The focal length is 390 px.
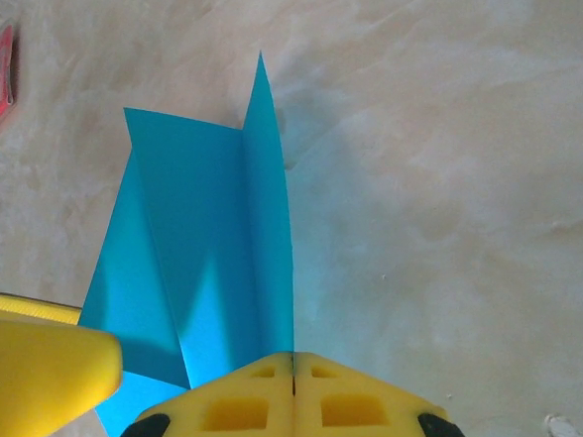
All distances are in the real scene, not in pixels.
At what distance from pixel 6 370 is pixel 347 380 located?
0.070 metres

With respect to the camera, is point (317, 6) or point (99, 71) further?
point (99, 71)

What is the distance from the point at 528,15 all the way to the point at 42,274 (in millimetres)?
282

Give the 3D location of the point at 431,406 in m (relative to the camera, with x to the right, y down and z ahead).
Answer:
(0.024, 0.032, 0.066)

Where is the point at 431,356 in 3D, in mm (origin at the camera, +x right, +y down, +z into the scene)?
(37, 37, 102)

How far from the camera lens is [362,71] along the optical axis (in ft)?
0.416

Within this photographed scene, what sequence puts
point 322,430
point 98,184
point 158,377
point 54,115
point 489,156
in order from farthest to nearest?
point 54,115, point 98,184, point 158,377, point 489,156, point 322,430

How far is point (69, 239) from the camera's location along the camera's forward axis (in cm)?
23.2

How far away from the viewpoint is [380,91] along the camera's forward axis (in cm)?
12.2

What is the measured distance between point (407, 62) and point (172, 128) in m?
0.080

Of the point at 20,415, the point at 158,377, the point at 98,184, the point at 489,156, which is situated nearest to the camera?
the point at 20,415

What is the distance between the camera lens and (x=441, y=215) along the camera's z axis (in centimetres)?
10.6

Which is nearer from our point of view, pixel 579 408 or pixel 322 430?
pixel 322 430

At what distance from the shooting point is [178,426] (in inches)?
2.37

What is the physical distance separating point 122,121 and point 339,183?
0.144 m

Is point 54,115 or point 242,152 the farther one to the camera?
point 54,115

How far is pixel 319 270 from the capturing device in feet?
0.414

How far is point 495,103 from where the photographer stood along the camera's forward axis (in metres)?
0.102

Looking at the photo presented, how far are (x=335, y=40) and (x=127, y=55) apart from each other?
140 mm

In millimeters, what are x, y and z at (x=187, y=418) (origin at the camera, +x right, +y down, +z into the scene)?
(-17, 33, 62)

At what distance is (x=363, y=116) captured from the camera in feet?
0.408

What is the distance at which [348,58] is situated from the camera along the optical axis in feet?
0.429

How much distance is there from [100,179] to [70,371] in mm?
152
